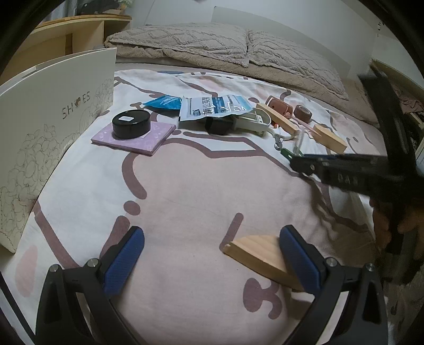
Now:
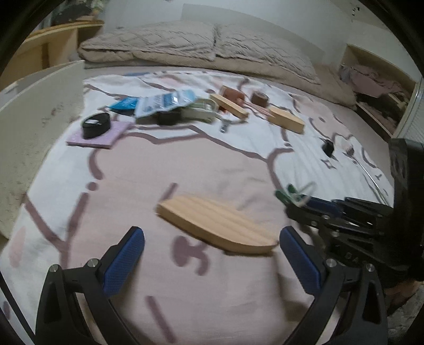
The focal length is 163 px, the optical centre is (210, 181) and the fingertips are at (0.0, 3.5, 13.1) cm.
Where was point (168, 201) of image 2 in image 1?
[240, 239]
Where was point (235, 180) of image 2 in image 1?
[299, 211]
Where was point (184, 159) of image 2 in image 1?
[247, 181]
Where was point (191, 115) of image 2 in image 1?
[244, 125]
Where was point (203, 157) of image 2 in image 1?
[266, 180]
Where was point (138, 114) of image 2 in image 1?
[184, 117]
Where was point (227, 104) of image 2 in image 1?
[277, 117]
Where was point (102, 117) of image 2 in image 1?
[138, 114]
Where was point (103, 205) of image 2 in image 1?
[150, 236]
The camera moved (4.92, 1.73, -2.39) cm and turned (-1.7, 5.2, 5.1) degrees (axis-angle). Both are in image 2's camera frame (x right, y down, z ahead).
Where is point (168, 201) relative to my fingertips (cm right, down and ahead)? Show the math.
Match in image 1: (240, 239)
Lens distortion: small
With the camera's turn undone = (240, 239) rotated by (1.7, -5.2, -5.1) degrees = (229, 231)
Disparity in x = 229 - 168 = 61 px
Pixels from centre = 229 - 210 = 19 px
Depth = (focal length * move right - pixels from centre * move ahead) / disparity = (163 * 4.92 - 19 * (-2.39)) / 61 = (801.96 - (-45.41)) / 61 = 847.37 / 61 = 13.9 cm
Right of the camera = (x - centre x) * depth / focal length = (168 - 210) * 13.9 / 163 = -3.6 cm
Down from the camera = (y - centre y) * depth / focal length = (201 - 181) * 13.9 / 163 = 1.7 cm
Offset = (right, down, depth) - fingertips = (-3.6, 1.7, 13.9) - (0.0, 3.5, 13.1) = (-3.6, -1.8, 0.8) cm
Between the fingers? maybe
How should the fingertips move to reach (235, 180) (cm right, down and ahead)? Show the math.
Match in image 1: (299, 211)
Lens distortion: too large to triangulate
Depth by eye ≈ 17.0 cm
Right of the camera = (x - centre x) * depth / focal length = (235 - 210) * 17.0 / 163 = 2.6 cm
Down from the camera = (y - centre y) * depth / focal length = (180 - 181) * 17.0 / 163 = -0.1 cm
Offset = (right, down, depth) - fingertips = (2.6, -0.1, 17.0) - (0.0, 3.5, 13.1) = (2.6, -3.6, 3.9) cm
Between the fingers? no
